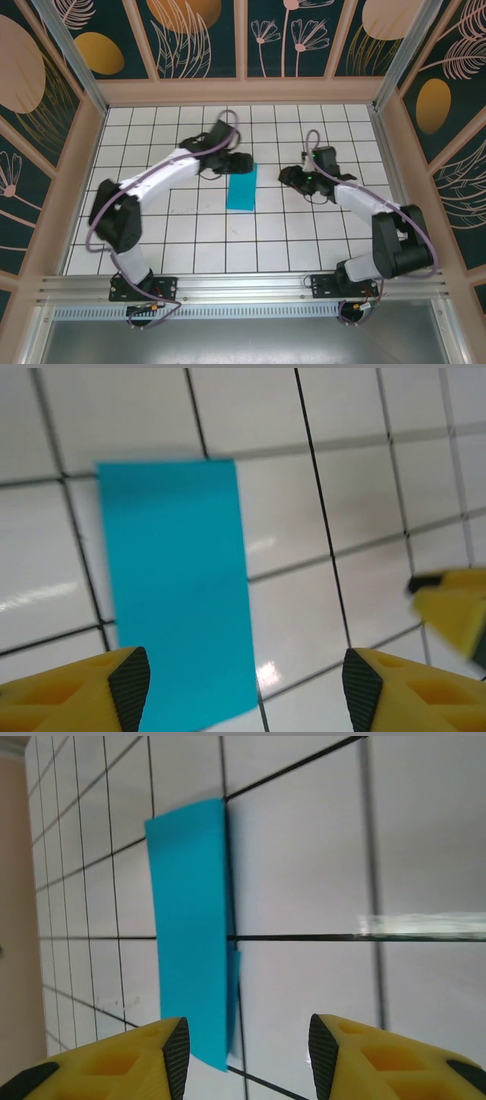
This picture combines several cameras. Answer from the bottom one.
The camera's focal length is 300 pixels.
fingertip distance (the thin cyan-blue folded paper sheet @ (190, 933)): 157 millimetres
